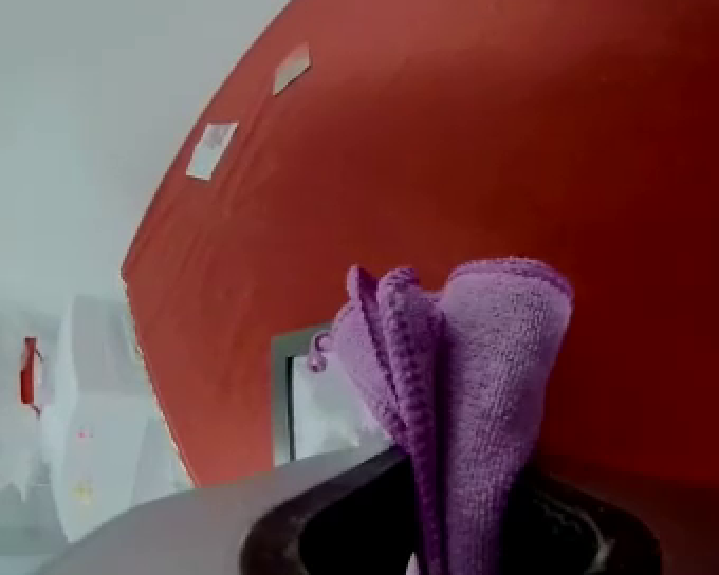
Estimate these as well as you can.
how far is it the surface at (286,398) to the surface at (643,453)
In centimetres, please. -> approximately 18.6 cm
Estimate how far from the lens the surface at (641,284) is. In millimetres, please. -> approximately 97 mm
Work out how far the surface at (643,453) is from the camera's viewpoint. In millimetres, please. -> approximately 81 mm
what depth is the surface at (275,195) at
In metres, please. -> approximately 0.285 m
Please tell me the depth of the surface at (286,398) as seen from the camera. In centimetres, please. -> approximately 19.3 cm
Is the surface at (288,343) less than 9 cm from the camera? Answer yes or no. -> no
